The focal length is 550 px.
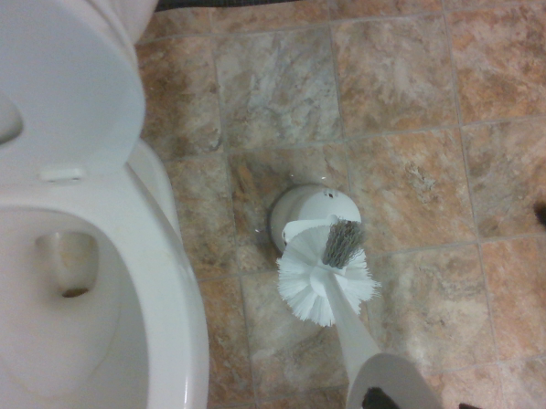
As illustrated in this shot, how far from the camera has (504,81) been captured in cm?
94.5

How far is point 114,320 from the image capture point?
68.1 cm

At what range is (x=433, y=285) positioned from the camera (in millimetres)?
908

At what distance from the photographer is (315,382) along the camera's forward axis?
0.886 m

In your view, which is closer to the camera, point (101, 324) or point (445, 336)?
point (101, 324)

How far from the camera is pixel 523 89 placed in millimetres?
946

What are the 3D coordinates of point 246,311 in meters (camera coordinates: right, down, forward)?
(-0.042, 0.171, 0.887)

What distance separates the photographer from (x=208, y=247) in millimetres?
891

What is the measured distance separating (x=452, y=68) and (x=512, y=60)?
4.19 inches

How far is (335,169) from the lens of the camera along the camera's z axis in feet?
3.004

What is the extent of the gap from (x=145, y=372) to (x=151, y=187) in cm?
40.3

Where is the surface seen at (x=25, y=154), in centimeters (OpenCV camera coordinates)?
(-18.2, -3.7, 41.4)

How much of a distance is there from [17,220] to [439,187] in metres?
0.636

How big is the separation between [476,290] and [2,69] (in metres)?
0.808

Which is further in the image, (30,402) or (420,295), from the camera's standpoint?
(420,295)

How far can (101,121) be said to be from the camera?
37.2 centimetres

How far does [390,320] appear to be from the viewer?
0.899 m

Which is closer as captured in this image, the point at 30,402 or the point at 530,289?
the point at 30,402

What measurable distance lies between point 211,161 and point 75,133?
0.519 metres

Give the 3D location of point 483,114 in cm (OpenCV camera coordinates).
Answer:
(35.6, -15.3, 93.9)

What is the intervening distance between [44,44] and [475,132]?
0.799 metres
